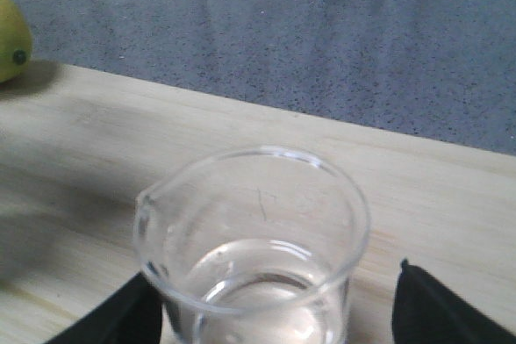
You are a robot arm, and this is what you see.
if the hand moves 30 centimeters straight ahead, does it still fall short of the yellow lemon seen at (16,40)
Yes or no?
No

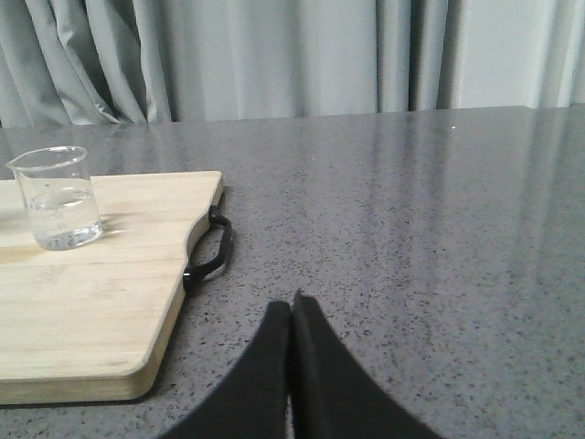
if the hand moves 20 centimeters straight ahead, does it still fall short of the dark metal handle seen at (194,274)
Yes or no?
No

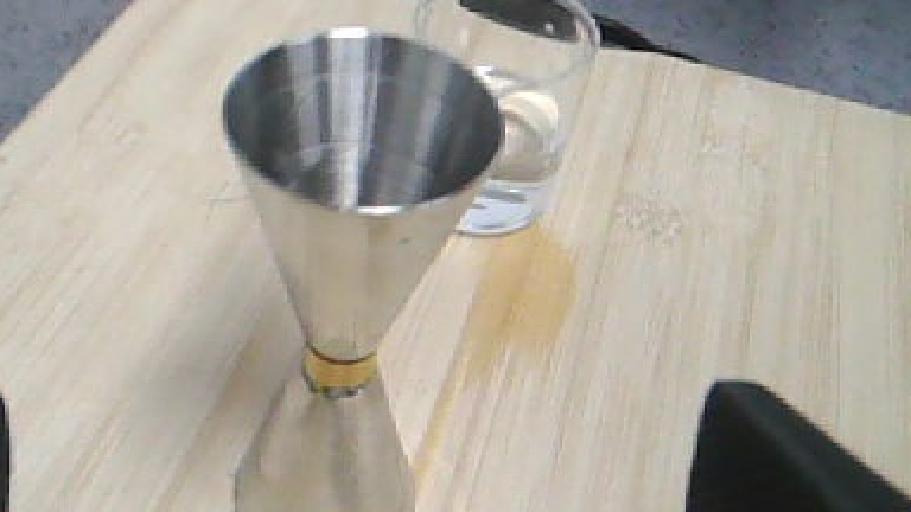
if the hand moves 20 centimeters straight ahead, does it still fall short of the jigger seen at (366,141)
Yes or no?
No

